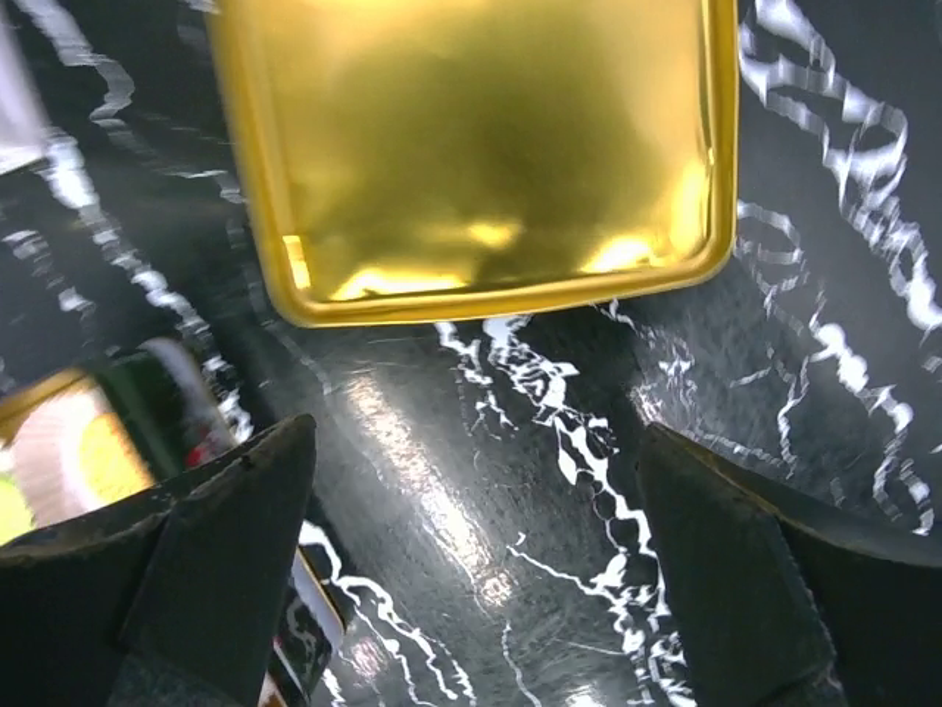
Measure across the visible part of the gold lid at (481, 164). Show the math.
True size ≈ 19.3 cm
Edge pixels: (237, 164), (736, 164)
Size in the image = 736 - 237 = 499 px
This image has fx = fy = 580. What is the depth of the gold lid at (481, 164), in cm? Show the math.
Depth = focal length * true size / size in the image = 580 * 19.3 / 499 = 22.4 cm
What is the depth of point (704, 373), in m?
0.228
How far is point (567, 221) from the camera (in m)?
0.221
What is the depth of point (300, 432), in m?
0.137
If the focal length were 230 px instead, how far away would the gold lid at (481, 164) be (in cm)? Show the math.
Depth = focal length * true size / size in the image = 230 * 19.3 / 499 = 8.9 cm
